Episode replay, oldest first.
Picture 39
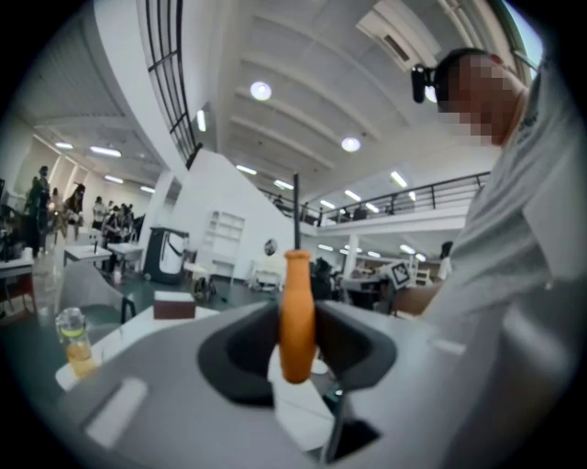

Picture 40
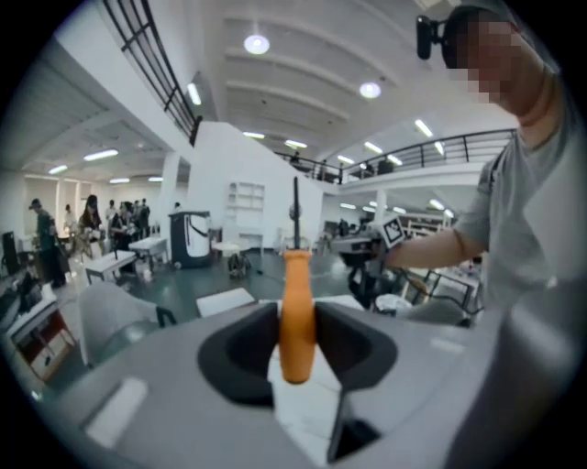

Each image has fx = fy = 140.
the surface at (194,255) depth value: 2.23 m
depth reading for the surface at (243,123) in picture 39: 4.74 m
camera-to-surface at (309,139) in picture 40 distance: 6.97 m
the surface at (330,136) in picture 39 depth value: 4.69 m
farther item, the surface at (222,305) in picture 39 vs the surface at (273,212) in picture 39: the surface at (273,212) in picture 39
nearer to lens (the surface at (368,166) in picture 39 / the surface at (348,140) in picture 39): the surface at (348,140) in picture 39
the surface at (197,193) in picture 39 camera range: 3.37 m
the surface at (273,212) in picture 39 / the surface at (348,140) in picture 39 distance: 3.25 m
